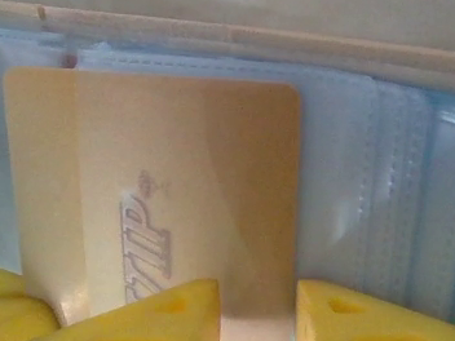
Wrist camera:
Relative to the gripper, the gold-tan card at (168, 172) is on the left.
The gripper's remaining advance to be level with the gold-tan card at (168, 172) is 0.7 cm.
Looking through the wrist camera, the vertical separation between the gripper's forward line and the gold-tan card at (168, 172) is 2.4 cm up.
